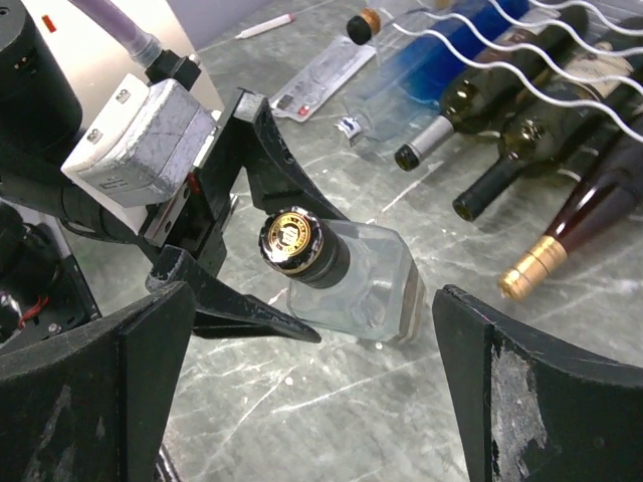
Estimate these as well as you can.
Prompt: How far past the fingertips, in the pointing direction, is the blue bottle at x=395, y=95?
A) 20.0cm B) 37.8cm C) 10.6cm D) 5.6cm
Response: B) 37.8cm

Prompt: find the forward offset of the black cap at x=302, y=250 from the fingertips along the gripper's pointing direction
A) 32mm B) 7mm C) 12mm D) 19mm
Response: A) 32mm

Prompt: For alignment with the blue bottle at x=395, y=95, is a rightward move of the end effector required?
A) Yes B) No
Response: A) Yes

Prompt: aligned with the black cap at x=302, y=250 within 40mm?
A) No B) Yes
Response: B) Yes

